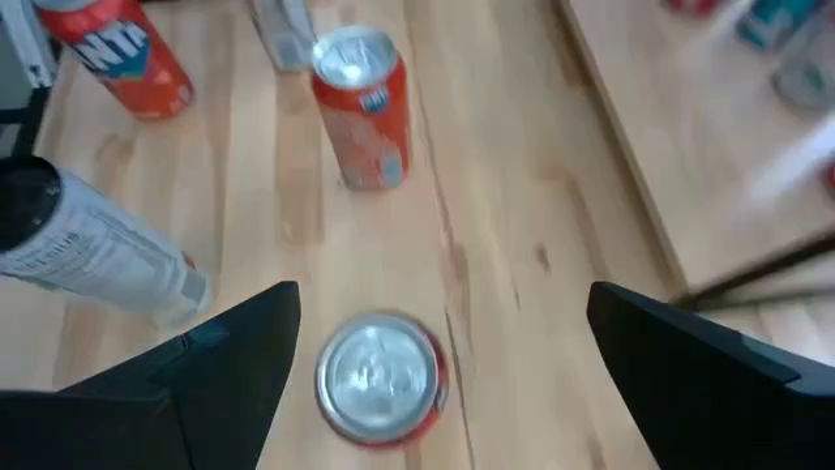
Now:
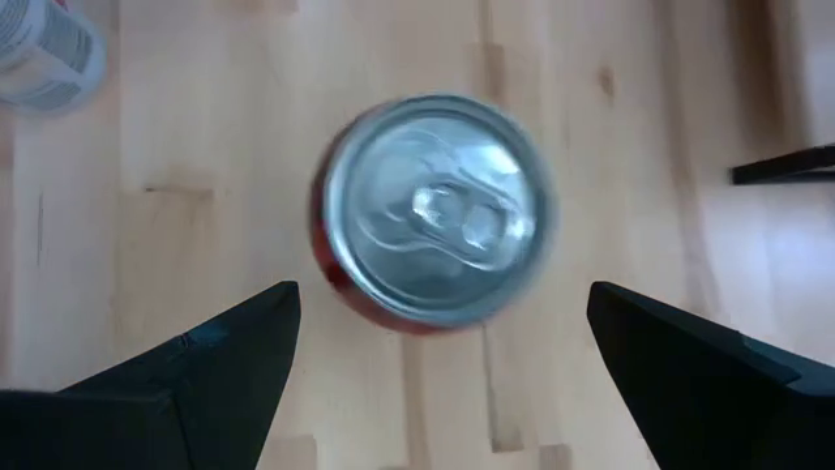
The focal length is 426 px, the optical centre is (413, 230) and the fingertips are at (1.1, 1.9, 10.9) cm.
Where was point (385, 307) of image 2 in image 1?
[350, 434]
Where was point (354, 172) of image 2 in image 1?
[334, 361]
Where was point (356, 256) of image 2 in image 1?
[336, 405]
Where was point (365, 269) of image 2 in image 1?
[340, 413]
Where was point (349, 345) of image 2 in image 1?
out of view
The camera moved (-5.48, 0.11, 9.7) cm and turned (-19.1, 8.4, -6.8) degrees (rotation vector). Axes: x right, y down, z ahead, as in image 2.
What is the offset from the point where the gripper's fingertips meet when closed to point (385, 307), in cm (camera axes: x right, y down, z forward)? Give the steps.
In image 1: (350, 434)
Lens distortion: small
With the camera's turn undone = (350, 434) rotated by (19.1, -8.4, 6.8) degrees = (278, 271)
Shift in x = 278 - 385 = -107 px
Pixels from centre = 278 - 413 = -135 px
Depth = (focal length × move right - pixels from centre × move ahead) / shift = (426 × (-5.48) - (-135) × 9.7) / (-107) = (-2334.48 - (-1309.5)) / (-107) = -1024.98 / (-107) = 9.6 cm
Right of the camera = (x - centre x) × depth / focal length = (385 - 413) × 9.6 / 426 = -0.6 cm
Down from the camera = (y - centre y) × depth / focal length = (307 - 230) × 9.6 / 426 = 1.7 cm
From the fingertips = (right, down, depth) - fingertips = (-0.6, 1.7, 9.6) - (1.1, 1.9, 10.9) = (-1.7, -0.2, -1.3) cm
Between the fingers? yes
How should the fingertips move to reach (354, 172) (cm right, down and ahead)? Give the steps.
In image 1: (334, 361)
Lens distortion: small
With the camera's turn undone = (334, 361) rotated by (19.1, -8.4, 6.8) degrees = (265, 203)
Shift in x = 265 - 354 = -89 px
Pixels from centre = 265 - 413 = -148 px
Depth = (focal length × move right - pixels from centre × move ahead) / shift = (426 × (-5.48) - (-148) × 9.7) / (-89) = (-2334.48 - (-1435.6)) / (-89) = -898.88 / (-89) = 10.1 cm
Right of the camera = (x - centre x) × depth / focal length = (354 - 413) × 10.1 / 426 = -1.4 cm
Down from the camera = (y - centre y) × depth / focal length = (172 - 230) × 10.1 / 426 = -1.4 cm
From the fingertips = (right, down, depth) - fingertips = (-1.4, -1.4, 10.1) - (1.1, 1.9, 10.9) = (-2.5, -3.3, -0.8) cm
Between the fingers? no
